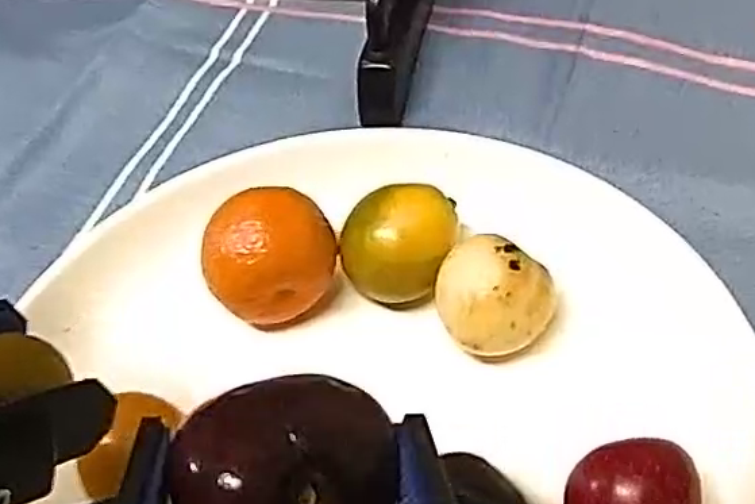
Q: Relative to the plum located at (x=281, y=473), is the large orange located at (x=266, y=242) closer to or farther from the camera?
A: Farther.
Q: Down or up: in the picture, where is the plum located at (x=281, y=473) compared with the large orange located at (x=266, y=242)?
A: Down.
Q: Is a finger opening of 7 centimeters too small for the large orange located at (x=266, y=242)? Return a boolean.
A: False
